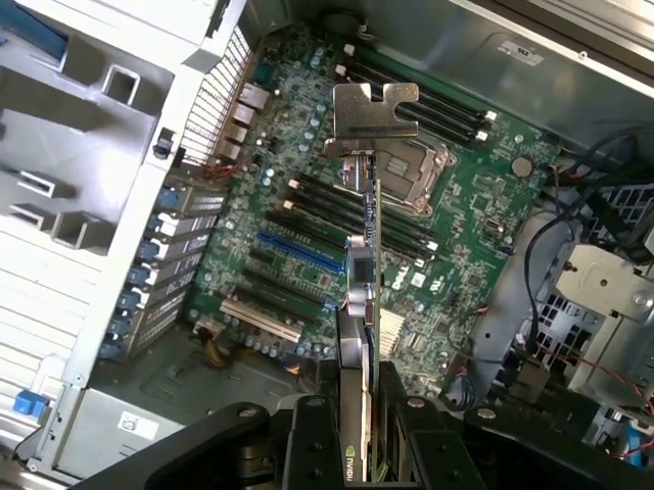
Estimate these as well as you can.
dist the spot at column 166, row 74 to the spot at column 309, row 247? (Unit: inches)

8.9 in

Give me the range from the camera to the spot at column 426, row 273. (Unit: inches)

16.2 in

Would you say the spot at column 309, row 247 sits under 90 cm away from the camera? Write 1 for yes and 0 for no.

1

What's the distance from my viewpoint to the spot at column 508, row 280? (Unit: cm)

42.4 cm

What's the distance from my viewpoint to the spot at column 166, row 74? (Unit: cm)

40.5 cm

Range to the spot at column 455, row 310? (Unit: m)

0.417 m

